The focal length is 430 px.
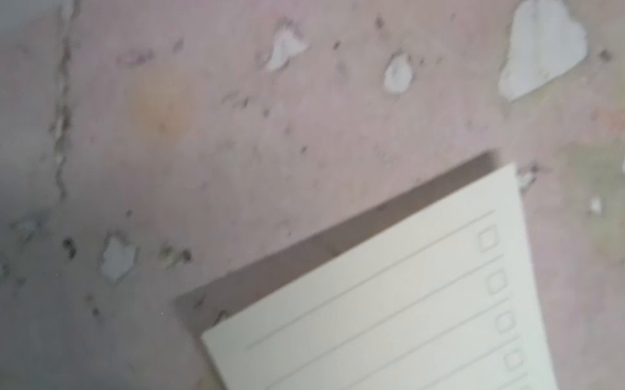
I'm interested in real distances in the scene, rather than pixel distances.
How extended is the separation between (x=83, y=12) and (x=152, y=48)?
12 mm

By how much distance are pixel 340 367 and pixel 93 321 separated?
51 mm

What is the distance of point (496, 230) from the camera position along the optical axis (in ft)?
0.331

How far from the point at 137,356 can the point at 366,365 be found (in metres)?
0.049

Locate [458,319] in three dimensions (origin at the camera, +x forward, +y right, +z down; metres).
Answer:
(0.100, 0.032, 0.027)

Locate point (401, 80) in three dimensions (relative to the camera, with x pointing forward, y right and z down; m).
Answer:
(0.092, 0.016, -0.020)

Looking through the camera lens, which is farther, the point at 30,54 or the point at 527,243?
the point at 527,243

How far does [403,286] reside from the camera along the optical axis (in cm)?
9.5

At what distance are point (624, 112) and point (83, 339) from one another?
0.123 metres

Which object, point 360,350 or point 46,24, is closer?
point 46,24

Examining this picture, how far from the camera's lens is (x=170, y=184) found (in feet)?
0.262

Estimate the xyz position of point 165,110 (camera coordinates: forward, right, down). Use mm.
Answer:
(79, -28, -14)

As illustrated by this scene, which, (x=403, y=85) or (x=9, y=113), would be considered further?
(x=403, y=85)

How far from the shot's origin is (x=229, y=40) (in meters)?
0.082

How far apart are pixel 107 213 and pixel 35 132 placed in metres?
0.018

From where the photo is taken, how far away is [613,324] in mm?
113

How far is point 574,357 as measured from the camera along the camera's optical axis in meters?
0.110

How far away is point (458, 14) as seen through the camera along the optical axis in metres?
0.094

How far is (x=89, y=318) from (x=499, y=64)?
3.72 inches

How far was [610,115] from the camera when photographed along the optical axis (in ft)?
0.352

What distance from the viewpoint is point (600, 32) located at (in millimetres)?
105
